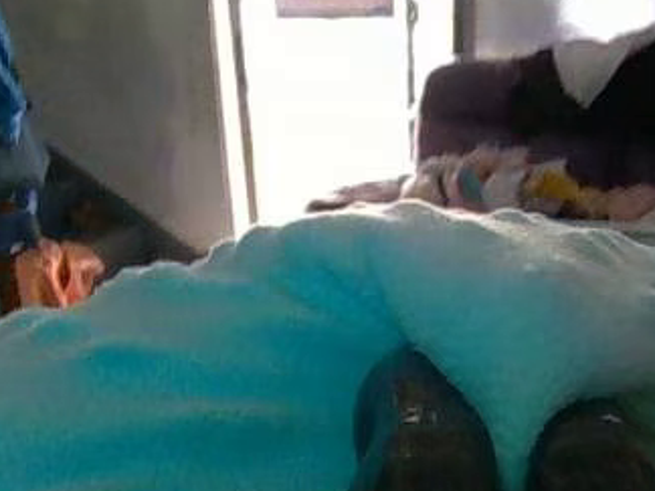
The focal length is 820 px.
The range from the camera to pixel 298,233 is 4.8 inches.
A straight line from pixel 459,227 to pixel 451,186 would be 69.2 inches long.
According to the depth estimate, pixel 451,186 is 72.4 inches from the camera.
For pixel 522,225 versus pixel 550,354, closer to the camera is pixel 550,354.
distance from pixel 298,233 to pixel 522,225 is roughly 1.3 inches
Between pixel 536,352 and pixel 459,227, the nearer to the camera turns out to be pixel 536,352.
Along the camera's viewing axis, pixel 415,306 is 3.8 inches out.
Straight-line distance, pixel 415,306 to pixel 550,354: 0.9 inches.
